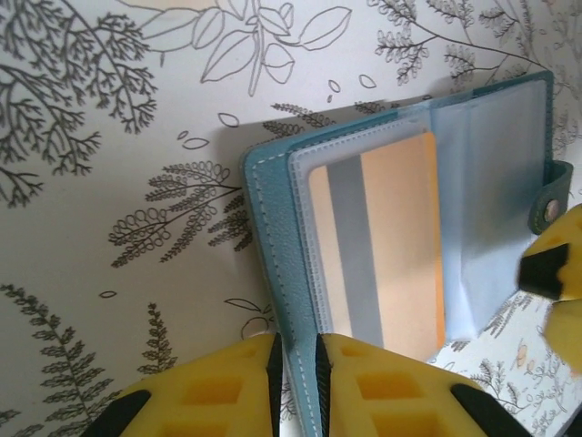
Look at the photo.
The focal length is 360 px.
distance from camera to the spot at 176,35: 0.078 meters
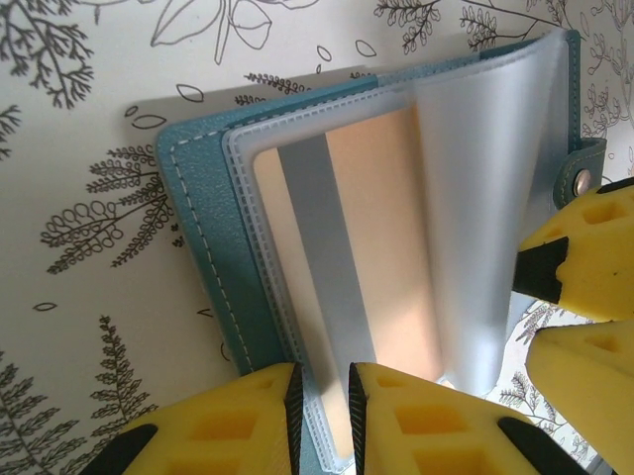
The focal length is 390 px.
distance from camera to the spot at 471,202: 0.122 meters
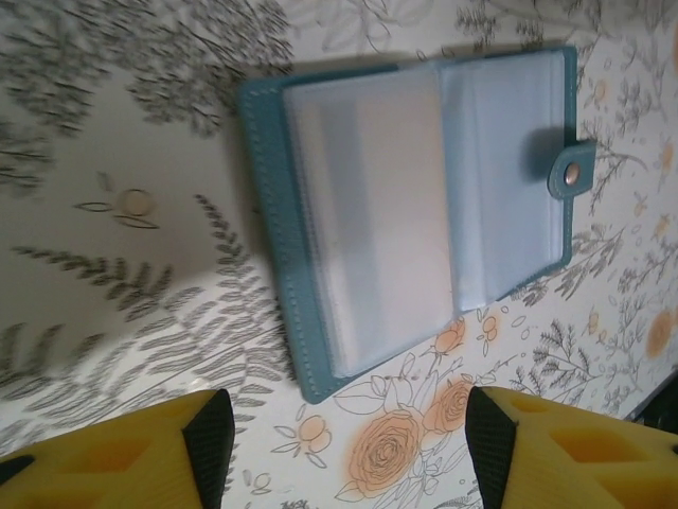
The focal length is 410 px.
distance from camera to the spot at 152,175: 0.108 meters
